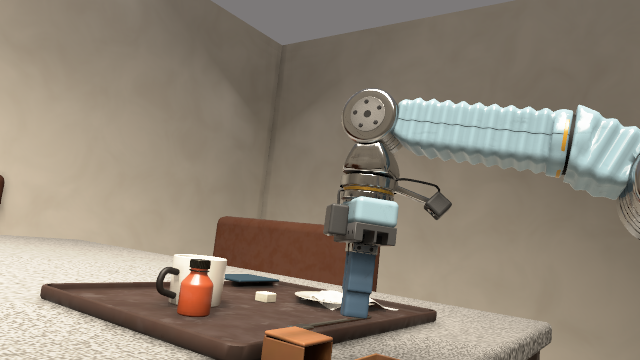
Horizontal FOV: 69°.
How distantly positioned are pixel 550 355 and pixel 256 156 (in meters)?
2.92

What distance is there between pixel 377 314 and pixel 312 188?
3276mm

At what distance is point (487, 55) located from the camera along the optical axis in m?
3.54

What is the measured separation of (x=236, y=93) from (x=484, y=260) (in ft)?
8.41

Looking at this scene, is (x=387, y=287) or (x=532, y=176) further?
(x=387, y=287)

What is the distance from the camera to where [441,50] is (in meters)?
3.76

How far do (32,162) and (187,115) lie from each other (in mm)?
1250

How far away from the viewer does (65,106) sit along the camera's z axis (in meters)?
3.03

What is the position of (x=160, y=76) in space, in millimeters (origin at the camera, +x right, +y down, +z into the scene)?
(-1238, -803, 3611)

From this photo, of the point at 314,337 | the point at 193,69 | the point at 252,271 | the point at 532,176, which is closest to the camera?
the point at 314,337

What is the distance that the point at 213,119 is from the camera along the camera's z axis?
13.312 ft

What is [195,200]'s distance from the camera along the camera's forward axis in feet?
12.84

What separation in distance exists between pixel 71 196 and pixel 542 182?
10.367 feet

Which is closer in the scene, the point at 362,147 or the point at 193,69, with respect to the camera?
the point at 362,147

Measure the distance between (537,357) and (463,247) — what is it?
7.374 ft

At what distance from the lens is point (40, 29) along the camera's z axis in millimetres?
2895

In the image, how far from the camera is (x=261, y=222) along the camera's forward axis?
253.7cm

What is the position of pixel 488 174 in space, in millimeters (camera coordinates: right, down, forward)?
(1227, -40, 3388)

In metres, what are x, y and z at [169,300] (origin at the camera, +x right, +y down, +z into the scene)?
(-0.276, 0.221, 0.853)

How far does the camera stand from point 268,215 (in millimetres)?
4520

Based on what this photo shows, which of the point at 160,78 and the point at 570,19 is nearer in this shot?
the point at 570,19

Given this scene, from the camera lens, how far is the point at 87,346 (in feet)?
1.84

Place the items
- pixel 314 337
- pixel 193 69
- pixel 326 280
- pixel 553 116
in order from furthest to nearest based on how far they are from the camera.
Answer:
pixel 193 69
pixel 326 280
pixel 314 337
pixel 553 116
